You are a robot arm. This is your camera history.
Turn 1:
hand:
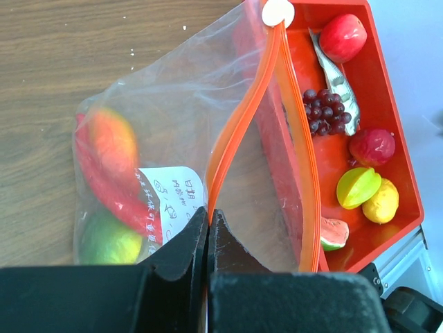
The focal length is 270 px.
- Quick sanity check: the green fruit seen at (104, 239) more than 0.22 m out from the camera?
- yes
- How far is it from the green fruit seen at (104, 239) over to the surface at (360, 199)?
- The distance is about 0.417 m.
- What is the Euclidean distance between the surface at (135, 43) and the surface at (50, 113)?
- ~0.145 m
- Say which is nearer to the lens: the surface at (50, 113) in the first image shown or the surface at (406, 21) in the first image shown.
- the surface at (50, 113) in the first image shown
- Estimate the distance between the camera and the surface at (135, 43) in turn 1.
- Its depth is about 0.365 m.
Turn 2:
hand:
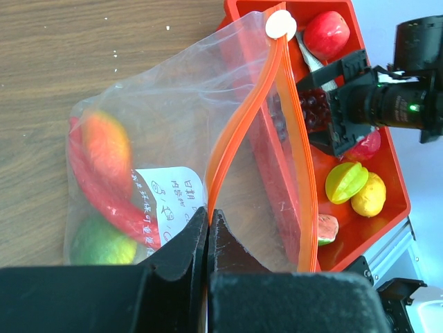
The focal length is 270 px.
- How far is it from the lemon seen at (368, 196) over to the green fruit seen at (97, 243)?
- Just about 0.466 m.
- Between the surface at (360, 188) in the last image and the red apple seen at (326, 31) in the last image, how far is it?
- About 0.289 m.
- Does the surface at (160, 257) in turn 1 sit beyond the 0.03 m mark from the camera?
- yes
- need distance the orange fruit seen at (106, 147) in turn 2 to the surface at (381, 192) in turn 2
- roughly 0.490 m
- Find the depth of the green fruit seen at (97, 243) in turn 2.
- Close to 0.301 m.
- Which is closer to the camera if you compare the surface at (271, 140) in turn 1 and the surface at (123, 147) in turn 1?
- The surface at (123, 147) in turn 1 is nearer the lens.
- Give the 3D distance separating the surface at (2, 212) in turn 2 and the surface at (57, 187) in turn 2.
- Approximately 0.055 m.
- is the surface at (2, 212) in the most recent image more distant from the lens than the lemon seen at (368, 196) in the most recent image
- no
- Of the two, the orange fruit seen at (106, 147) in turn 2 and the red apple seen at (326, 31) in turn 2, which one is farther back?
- The red apple is farther.
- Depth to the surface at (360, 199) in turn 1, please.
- About 0.478 m from the camera.
